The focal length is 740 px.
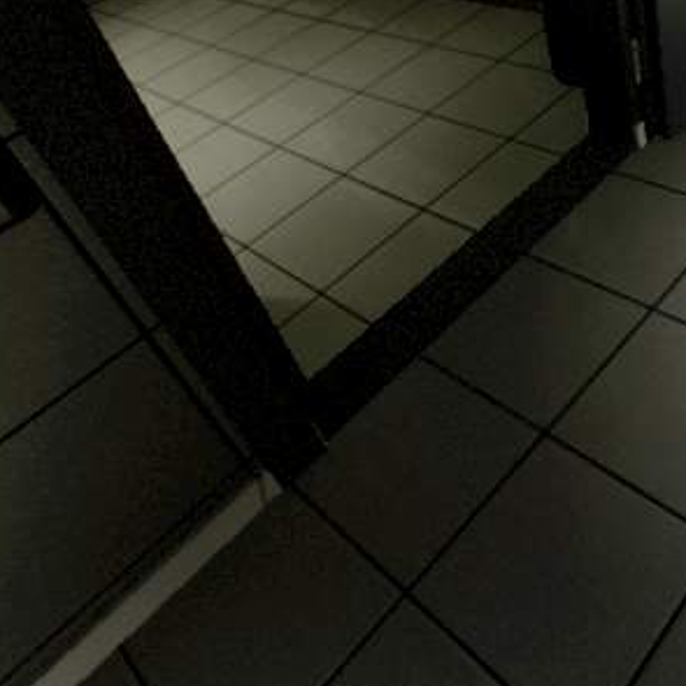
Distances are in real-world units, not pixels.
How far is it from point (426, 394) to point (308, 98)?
6.87 ft

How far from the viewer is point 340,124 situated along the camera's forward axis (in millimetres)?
3398

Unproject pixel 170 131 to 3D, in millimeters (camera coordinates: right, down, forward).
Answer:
(-853, -1102, 3914)

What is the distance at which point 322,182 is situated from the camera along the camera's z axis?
3106 millimetres

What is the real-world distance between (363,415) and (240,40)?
10.5ft

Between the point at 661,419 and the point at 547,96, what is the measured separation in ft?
5.63

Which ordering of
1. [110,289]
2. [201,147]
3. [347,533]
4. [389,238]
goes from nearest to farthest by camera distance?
[110,289] → [347,533] → [389,238] → [201,147]

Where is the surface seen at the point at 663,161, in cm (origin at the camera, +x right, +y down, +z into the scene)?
(114, -64, 244)

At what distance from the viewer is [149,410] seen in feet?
5.89

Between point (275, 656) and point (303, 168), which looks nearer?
point (275, 656)

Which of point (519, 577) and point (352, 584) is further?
point (352, 584)

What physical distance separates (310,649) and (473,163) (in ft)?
5.87

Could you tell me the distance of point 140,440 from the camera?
182 cm

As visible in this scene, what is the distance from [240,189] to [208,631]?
188 cm

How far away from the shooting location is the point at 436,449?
2.02 metres

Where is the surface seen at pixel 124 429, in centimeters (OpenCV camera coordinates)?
(-45, 16, 178)

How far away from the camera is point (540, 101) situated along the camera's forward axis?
297cm

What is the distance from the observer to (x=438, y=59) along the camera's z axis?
3541 millimetres

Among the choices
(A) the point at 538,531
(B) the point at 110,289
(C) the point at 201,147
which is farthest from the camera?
(C) the point at 201,147

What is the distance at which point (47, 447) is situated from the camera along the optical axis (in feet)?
5.56

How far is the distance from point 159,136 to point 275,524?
3.40 ft

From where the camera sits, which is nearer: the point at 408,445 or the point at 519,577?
the point at 519,577

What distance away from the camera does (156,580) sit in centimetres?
200
